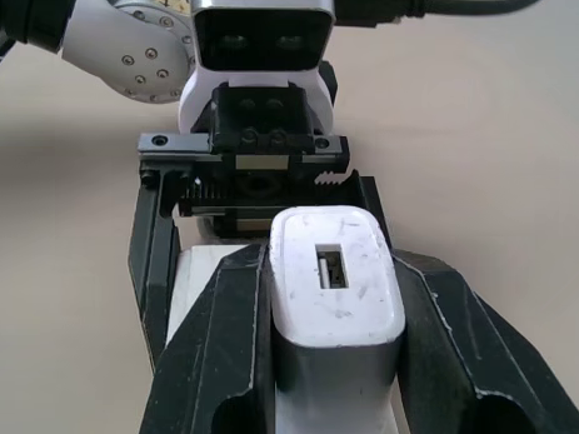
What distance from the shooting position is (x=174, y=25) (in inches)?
8.91

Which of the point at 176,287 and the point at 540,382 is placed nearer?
the point at 540,382

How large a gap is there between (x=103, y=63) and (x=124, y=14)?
26 millimetres

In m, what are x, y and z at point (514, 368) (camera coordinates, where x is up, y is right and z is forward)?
(-0.019, 0.029, 0.063)

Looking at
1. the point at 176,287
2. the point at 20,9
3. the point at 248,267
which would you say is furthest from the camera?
the point at 20,9

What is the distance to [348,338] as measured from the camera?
3.07 inches

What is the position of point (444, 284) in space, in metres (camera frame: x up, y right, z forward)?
(-0.010, 0.024, 0.076)

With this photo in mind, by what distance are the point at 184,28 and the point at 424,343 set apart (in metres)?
0.20

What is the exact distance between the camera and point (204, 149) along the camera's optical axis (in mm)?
175

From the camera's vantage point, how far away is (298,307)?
0.08 m

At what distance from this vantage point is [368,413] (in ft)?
0.29

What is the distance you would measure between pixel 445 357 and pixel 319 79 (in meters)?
0.15

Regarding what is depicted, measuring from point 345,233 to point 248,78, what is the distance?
0.10 metres

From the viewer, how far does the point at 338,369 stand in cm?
8.1

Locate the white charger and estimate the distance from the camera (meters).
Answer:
(333, 305), 0.083 meters

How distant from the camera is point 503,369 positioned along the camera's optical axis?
63 mm

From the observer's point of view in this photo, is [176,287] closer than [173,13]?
Yes

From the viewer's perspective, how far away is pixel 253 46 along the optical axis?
15.8 cm
